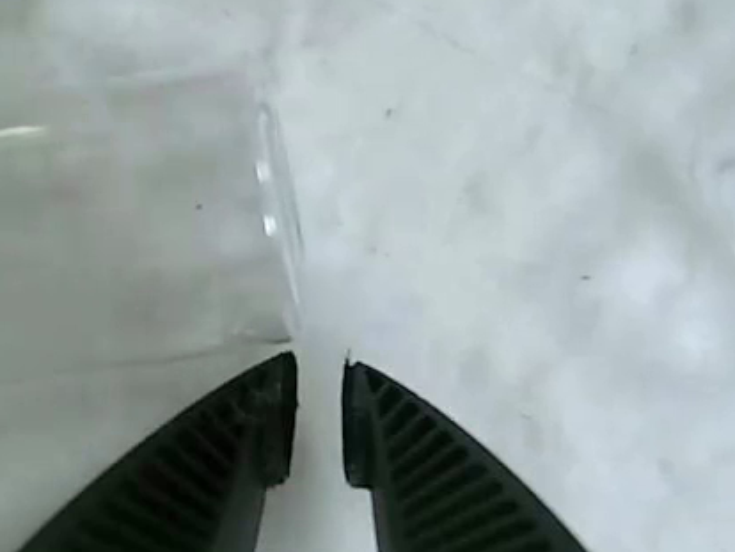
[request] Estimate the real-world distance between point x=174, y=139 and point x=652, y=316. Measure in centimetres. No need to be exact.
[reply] Approx. 9 centimetres.
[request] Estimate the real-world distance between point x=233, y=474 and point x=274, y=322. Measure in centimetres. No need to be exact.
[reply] Approx. 4 centimetres.
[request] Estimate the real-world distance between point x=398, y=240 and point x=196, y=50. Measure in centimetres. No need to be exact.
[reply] Approx. 5 centimetres.
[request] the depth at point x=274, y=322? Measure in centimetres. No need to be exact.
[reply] Approx. 14 centimetres.
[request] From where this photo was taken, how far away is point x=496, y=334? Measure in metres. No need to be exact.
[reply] Approx. 0.13 metres.
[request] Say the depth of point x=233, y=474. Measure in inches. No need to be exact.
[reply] Approx. 4 inches.
